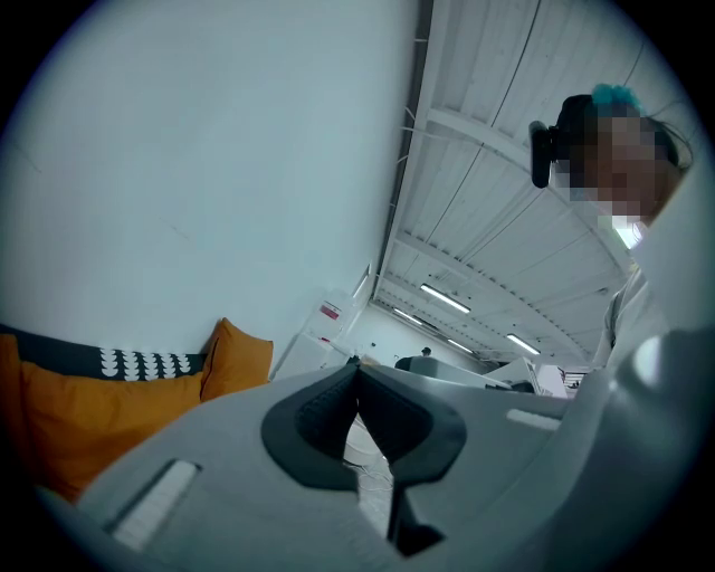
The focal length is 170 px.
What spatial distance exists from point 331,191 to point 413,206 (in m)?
1.90

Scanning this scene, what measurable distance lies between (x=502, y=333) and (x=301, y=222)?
20.074 ft

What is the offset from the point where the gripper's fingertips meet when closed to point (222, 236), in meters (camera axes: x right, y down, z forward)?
(-0.465, -0.213, 0.362)

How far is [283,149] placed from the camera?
49.7 cm

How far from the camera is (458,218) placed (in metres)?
2.12

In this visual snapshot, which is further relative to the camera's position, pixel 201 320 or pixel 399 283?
pixel 399 283

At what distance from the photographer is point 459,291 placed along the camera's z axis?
3.69 m

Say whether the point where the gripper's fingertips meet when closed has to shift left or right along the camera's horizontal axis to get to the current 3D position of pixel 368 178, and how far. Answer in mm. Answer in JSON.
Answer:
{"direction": "right", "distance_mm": 78}

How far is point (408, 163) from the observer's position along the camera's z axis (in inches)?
64.41

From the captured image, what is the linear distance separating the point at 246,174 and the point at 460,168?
6.824ft

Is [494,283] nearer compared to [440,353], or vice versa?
[494,283]

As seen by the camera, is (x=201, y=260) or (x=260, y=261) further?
(x=260, y=261)

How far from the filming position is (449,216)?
7.143ft

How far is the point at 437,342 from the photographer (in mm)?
6339

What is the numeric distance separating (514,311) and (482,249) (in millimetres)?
1762

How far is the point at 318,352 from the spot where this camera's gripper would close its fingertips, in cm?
146.5

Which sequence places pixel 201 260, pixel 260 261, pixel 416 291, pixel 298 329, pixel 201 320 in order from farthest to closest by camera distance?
pixel 416 291 > pixel 298 329 > pixel 260 261 > pixel 201 320 > pixel 201 260

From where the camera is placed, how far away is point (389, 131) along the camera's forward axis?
1.15m

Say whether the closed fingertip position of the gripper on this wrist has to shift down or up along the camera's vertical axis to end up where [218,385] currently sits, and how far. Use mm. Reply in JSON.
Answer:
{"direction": "down", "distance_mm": 352}

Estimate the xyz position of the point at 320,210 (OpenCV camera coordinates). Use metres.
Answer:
(-0.226, -0.436, 0.949)

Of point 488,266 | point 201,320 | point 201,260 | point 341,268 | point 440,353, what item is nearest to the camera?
point 201,260

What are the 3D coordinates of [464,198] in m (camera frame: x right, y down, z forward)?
(1.344, -1.081, 1.800)

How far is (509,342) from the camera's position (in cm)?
415.7

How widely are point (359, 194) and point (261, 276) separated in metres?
1.03

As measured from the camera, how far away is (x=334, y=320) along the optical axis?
60.52 inches

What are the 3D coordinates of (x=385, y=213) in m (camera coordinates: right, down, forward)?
(0.433, -1.078, 2.482)

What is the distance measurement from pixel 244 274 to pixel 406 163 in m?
2.12
